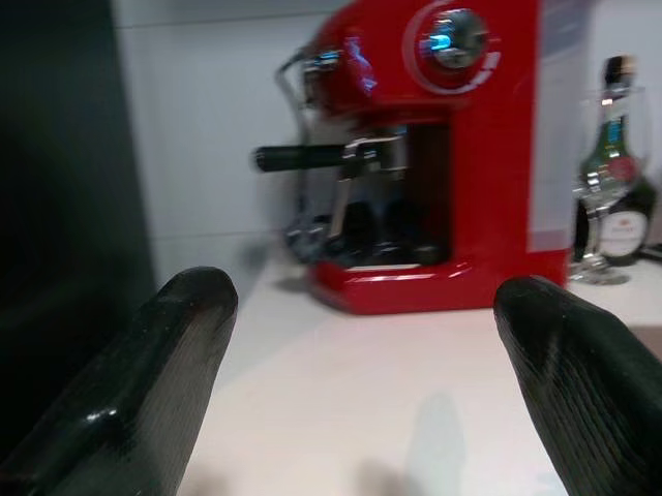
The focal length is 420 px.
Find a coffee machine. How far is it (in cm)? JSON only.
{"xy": [458, 92], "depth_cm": 34.6}
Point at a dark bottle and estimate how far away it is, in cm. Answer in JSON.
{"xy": [624, 229], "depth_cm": 47.1}
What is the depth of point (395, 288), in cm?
38.4
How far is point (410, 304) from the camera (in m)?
0.385
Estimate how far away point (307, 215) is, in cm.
43.3
